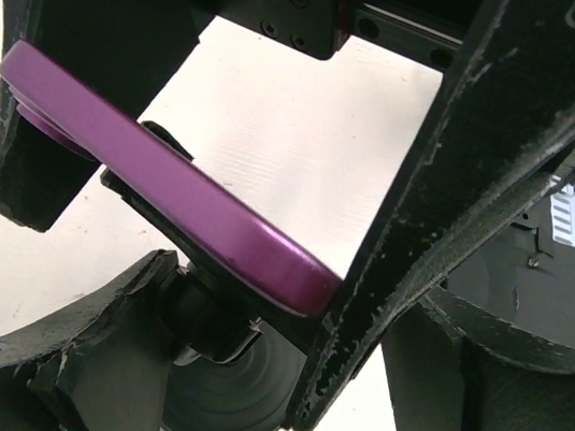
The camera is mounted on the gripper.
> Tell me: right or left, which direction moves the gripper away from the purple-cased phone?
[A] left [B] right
B
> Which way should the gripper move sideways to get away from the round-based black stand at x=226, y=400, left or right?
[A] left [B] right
B
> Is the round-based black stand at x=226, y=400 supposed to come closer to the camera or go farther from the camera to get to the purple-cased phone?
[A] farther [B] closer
B
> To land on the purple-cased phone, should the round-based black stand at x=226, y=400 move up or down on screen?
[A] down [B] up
B
